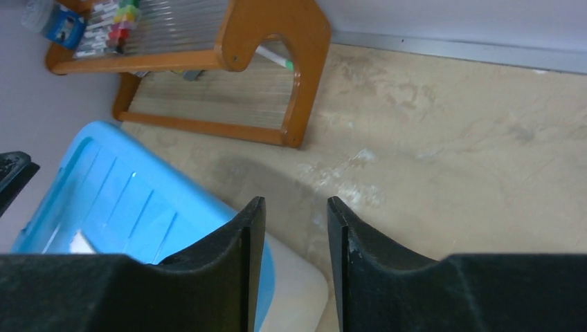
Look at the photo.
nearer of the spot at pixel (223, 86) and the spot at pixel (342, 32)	spot at pixel (342, 32)
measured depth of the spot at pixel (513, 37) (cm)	32
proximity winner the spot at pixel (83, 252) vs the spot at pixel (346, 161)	spot at pixel (83, 252)
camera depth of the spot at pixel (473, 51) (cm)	34
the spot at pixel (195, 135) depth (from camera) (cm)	53
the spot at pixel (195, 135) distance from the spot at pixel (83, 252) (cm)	28
